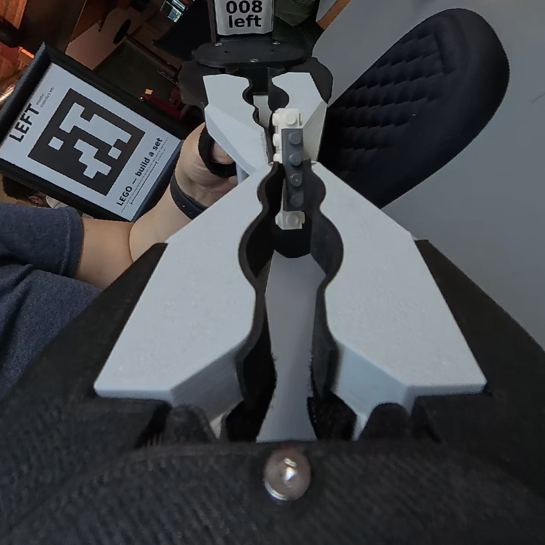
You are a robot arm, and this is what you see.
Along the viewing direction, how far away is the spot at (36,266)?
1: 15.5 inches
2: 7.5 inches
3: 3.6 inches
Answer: 1
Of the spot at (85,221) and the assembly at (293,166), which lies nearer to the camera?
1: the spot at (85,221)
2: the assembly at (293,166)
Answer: 2
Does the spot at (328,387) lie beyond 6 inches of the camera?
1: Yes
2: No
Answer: 2
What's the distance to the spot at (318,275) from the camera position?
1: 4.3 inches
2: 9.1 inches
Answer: 2
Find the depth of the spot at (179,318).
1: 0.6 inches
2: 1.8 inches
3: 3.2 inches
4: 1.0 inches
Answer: 3
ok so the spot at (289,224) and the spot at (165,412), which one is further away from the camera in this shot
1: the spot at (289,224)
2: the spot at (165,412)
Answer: 1
